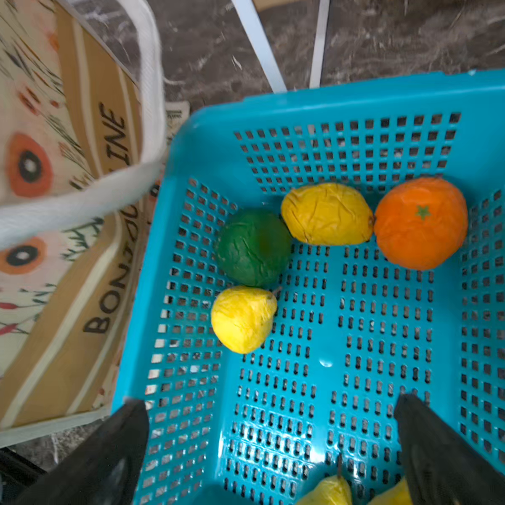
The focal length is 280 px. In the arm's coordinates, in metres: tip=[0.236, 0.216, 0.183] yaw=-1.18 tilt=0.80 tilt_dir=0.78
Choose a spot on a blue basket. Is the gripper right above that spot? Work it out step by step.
Blue basket: at (479, 333)
Going straight down, the gripper lands at: (339, 361)
Offset right in the picture ~ 0.099 m
Offset up in the picture ~ 0.022 m
Picture right, in the arm's axes = (cos(yaw), sin(yaw)) = (cos(-1.18), sin(-1.18)) = (0.381, -0.925)
Picture up, in the arm's axes = (-sin(yaw), cos(yaw)) = (0.925, 0.381)
Move = offset right * picture right + offset up * picture up = 0.099 * (0.381, -0.925) + 0.022 * (0.925, 0.381) = (0.058, -0.083) m
Target = tip + move = (0.236, 0.216) + (0.058, -0.083) = (0.294, 0.133) m
Distance to move = sqrt(0.058**2 + (-0.083)**2) = 0.101 m
Lined up (within 0.02 m)? 0.101 >= 0.02, so no
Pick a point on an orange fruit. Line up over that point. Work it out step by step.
Orange fruit: at (420, 216)
Going straight down, the gripper lands at: (339, 361)
Offset right in the picture ~ 0.070 m
Offset up in the picture ~ 0.098 m
Picture right, in the arm's axes = (cos(yaw), sin(yaw)) = (cos(-1.18), sin(-1.18)) = (0.381, -0.925)
Picture up, in the arm's axes = (-sin(yaw), cos(yaw)) = (0.925, 0.381)
Move = offset right * picture right + offset up * picture up = 0.070 * (0.381, -0.925) + 0.098 * (0.925, 0.381) = (0.117, -0.027) m
Target = tip + move = (0.236, 0.216) + (0.117, -0.027) = (0.353, 0.189) m
Distance to move = sqrt(0.117**2 + (-0.027)**2) = 0.120 m
Lined up to begin with (within 0.02 m)? 0.120 >= 0.02, so no
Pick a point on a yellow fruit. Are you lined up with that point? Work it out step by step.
Yellow fruit: at (328, 214)
Going straight down, the gripper lands at: (339, 361)
Offset right in the picture ~ 0.005 m (as if seen from straight overhead; perspective puts the point's pixel left of the landing spot)
Offset up in the picture ~ 0.108 m
Picture right, in the arm's axes = (cos(yaw), sin(yaw)) = (cos(-1.18), sin(-1.18)) = (0.381, -0.925)
Picture up, in the arm's axes = (-sin(yaw), cos(yaw)) = (0.925, 0.381)
Move = offset right * picture right + offset up * picture up = 0.005 * (0.381, -0.925) + 0.108 * (0.925, 0.381) = (0.102, 0.037) m
Target = tip + move = (0.236, 0.216) + (0.102, 0.037) = (0.338, 0.253) m
Distance to move = sqrt(0.102**2 + 0.037**2) = 0.109 m
Lined up (within 0.02 m)? 0.109 >= 0.02, so no
